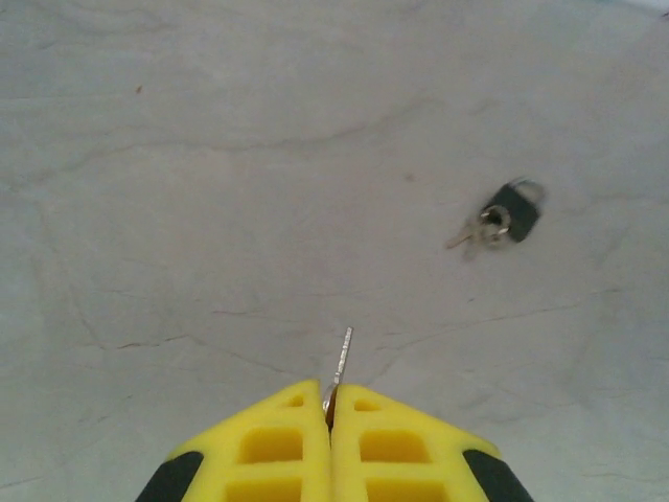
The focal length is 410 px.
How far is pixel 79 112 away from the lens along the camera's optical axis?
0.771ft

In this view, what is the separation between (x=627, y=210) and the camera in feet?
1.018

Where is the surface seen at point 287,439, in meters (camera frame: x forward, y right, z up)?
(0.071, -0.007, -0.033)

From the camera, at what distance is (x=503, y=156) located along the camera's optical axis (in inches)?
12.08

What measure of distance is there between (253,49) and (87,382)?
9.73 inches

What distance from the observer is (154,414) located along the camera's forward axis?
16.6cm

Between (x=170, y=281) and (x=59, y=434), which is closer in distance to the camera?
(x=59, y=434)

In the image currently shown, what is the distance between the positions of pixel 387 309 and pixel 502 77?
0.881 feet

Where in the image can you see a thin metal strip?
(343,356)

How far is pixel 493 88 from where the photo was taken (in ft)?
1.156

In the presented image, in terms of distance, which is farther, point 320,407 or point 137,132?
point 137,132

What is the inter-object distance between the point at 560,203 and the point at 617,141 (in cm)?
12.2

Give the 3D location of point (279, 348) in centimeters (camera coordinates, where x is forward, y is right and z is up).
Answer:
(19.3, -2.3, -4.5)

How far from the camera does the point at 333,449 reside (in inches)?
2.52

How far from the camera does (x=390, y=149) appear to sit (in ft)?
0.923

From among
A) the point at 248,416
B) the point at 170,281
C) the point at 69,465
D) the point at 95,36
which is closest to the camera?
the point at 248,416

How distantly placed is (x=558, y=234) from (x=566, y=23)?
1.066 ft

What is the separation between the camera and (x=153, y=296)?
0.625 ft
